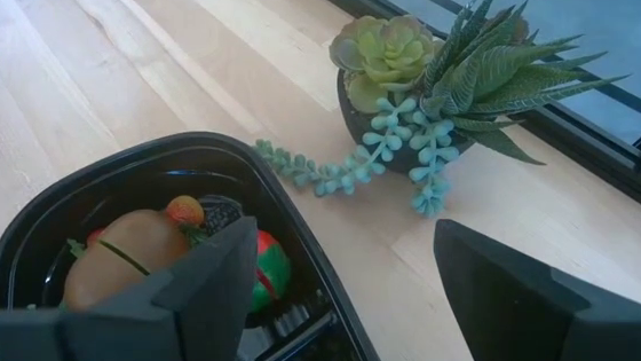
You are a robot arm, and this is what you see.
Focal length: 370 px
Please verify whether the lens is less than 3 metres from the spot at (596, 8). Return JSON.
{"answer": true}
Report the depth difference of the spot at (384, 342) with respect to the spot at (543, 81). (Unit: m) Return JSON.
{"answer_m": 0.042}
What's the straight distance from the spot at (596, 8) over to the spot at (88, 166)? (Unit: m) Return JSON.
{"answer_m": 2.134}
